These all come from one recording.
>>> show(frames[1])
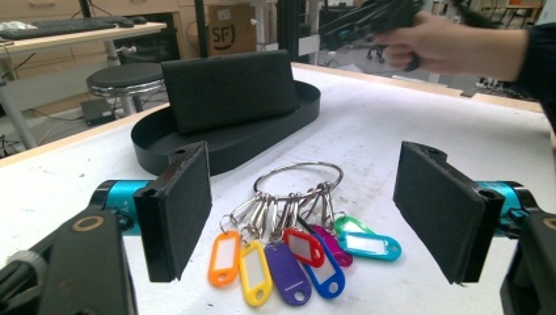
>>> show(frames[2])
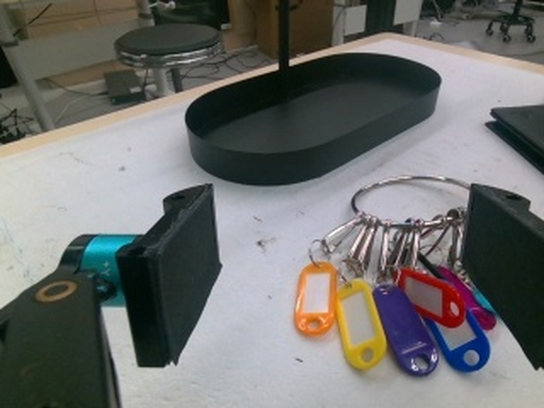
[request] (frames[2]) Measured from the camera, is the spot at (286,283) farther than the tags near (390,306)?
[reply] Yes.
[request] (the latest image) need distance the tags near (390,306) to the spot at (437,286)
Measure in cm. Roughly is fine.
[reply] About 3 centimeters.
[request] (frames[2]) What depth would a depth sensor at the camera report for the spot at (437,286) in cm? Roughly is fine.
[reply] About 17 centimeters.
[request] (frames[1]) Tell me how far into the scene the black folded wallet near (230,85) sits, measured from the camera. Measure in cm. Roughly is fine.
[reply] About 40 centimeters.
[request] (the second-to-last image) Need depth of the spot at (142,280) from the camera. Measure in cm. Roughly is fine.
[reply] About 20 centimeters.
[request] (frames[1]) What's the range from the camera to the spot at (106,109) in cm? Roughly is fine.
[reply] About 201 centimeters.
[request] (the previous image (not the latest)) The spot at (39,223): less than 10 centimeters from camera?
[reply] No.
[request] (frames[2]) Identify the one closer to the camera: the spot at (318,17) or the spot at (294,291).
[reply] The spot at (294,291).
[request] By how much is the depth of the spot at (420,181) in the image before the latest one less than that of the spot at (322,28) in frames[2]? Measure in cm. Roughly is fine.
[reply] 249 centimeters.
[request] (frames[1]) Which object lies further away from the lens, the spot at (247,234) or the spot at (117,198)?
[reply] The spot at (247,234).
